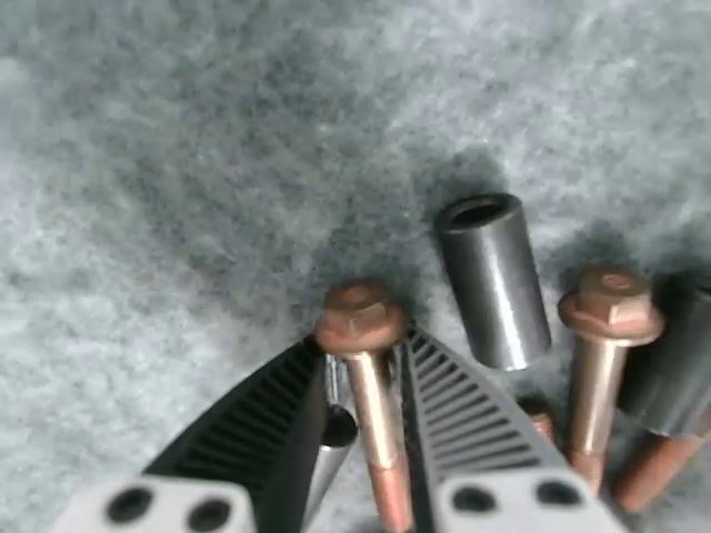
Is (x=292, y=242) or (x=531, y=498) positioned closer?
(x=531, y=498)

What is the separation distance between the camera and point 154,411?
122 mm

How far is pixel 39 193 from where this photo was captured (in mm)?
103

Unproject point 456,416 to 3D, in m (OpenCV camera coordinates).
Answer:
(0.018, 0.027, 0.091)

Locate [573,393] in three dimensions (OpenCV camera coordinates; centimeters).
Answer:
(5.1, 2.9, 11.7)

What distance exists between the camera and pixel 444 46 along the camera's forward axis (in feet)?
0.306

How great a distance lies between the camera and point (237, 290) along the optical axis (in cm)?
11.0

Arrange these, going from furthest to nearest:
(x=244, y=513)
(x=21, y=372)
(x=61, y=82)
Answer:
(x=21, y=372)
(x=61, y=82)
(x=244, y=513)

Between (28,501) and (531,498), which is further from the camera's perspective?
(28,501)

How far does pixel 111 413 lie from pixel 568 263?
11.2 centimetres

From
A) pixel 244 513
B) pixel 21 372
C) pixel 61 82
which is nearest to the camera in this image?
pixel 244 513

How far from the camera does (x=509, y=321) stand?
100 millimetres

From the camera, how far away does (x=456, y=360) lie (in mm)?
104

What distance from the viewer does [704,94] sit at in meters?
0.096

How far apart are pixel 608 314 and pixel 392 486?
62 mm

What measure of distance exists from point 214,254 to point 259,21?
0.047 metres

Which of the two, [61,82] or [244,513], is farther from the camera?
[61,82]

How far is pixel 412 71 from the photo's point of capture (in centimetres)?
9.5

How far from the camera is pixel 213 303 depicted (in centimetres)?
11.2

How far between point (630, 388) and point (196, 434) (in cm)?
9.5

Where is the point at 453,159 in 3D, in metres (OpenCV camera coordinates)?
(0.020, -0.022, 0.100)

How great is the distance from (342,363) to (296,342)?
12mm

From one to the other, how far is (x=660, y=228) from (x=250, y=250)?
86 mm
